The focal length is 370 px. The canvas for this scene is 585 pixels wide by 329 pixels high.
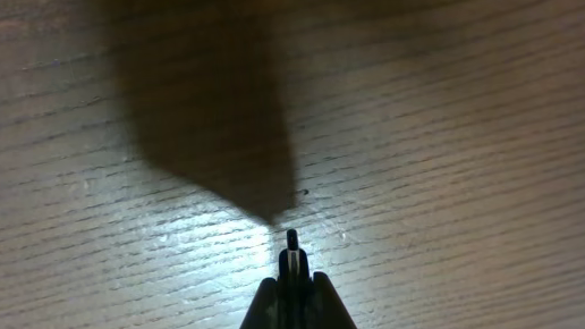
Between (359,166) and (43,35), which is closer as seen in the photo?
(43,35)

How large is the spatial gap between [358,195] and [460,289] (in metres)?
0.06

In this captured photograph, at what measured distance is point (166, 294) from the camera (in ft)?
0.38

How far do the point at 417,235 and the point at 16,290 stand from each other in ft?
0.41

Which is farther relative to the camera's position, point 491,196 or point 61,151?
point 491,196

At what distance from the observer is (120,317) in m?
0.12

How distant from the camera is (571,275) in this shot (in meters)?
0.14

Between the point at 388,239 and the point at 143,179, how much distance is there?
0.254 ft

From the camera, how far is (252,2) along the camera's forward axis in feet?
0.28

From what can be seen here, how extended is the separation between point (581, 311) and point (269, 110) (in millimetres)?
154

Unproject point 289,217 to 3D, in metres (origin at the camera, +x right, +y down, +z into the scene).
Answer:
(-0.001, 0.016, 0.110)

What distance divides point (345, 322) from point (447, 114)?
0.07 meters

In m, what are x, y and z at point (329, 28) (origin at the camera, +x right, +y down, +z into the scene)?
(0.009, -0.033, 0.091)

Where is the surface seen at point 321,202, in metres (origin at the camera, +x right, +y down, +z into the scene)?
(0.009, 0.011, 0.110)

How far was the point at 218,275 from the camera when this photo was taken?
4.51 inches

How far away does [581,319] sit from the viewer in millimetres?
152

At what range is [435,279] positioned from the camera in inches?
5.14

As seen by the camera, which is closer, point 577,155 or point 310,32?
point 310,32

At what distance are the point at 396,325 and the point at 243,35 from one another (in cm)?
11.5

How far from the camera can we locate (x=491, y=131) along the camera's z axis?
0.361 feet

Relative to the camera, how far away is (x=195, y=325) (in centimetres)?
12.1
